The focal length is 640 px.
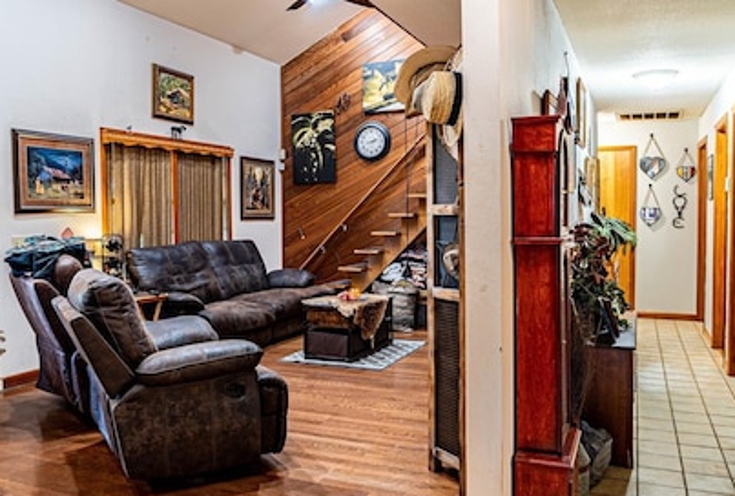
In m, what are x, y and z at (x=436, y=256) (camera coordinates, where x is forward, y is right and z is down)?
(2.96, 0.32, 0.04)

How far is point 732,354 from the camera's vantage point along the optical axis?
4781 mm

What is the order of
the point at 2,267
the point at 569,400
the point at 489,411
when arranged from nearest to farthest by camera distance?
the point at 489,411, the point at 569,400, the point at 2,267

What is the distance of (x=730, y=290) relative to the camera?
4786 millimetres

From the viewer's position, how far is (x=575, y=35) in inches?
154

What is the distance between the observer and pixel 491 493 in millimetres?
2027

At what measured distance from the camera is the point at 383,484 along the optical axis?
9.55 feet

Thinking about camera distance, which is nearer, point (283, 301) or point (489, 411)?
point (489, 411)

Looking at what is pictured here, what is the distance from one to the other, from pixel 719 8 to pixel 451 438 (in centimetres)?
269

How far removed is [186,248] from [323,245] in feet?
6.98

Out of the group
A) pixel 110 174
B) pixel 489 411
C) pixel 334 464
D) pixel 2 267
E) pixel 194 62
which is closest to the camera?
pixel 489 411

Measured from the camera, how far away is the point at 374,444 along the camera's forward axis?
3414 millimetres

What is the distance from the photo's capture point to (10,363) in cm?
481

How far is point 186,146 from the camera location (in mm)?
6620

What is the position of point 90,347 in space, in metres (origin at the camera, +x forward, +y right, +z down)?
(2.74, -1.19, 0.43)

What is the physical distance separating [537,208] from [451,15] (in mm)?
1682

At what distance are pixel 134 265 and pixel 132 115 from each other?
4.63 ft

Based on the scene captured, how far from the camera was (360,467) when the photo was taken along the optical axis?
3.10 m

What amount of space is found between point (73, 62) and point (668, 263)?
647cm

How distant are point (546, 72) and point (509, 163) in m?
1.16

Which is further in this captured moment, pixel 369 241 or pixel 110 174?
pixel 369 241

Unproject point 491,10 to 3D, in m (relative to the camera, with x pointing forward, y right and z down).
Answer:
(1.94, 0.38, -0.73)

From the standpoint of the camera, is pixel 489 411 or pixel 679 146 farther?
pixel 679 146
